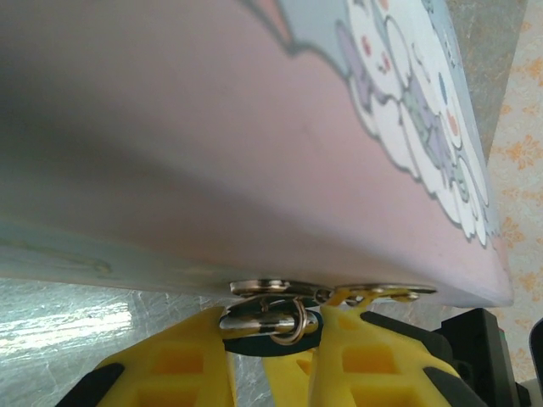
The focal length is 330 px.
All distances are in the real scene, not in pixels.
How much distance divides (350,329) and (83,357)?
114 millimetres

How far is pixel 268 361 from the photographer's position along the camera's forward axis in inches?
5.15

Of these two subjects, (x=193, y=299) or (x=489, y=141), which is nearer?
(x=193, y=299)

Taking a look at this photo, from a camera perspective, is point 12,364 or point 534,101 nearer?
point 12,364

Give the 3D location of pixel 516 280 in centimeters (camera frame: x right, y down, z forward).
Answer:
(42.4, 12.9, 56.2)

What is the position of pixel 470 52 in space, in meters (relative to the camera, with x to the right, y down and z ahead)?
(0.229, -0.171, 0.373)

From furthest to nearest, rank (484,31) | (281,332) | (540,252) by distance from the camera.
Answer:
(540,252) > (484,31) > (281,332)

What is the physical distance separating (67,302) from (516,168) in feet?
2.237

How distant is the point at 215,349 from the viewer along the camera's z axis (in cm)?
6.7

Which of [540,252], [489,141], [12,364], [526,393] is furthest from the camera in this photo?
[540,252]

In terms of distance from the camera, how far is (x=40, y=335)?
0.119 meters

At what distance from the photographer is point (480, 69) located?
412 mm

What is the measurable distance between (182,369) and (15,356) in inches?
3.55

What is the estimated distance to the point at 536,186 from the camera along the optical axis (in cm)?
55.2

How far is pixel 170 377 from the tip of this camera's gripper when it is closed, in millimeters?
40

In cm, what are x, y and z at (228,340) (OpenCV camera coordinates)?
(-0.8, 2.9, 7.2)

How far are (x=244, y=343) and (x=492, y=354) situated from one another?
4.91 inches

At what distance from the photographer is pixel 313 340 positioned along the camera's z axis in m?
0.074

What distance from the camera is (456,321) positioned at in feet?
0.519

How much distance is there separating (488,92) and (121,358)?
543 mm

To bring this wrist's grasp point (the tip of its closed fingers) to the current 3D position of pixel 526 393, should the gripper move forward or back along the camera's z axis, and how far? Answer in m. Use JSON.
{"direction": "forward", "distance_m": 0.045}

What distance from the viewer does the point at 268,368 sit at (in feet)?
0.430

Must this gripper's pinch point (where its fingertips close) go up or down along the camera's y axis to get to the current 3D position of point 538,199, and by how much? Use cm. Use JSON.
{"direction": "up", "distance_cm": 4.2}

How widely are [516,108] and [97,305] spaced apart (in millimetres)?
701

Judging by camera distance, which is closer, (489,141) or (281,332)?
(281,332)

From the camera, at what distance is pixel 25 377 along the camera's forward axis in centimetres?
11.9

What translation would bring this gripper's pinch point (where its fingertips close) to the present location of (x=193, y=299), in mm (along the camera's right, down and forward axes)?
(-38, 13, 72)
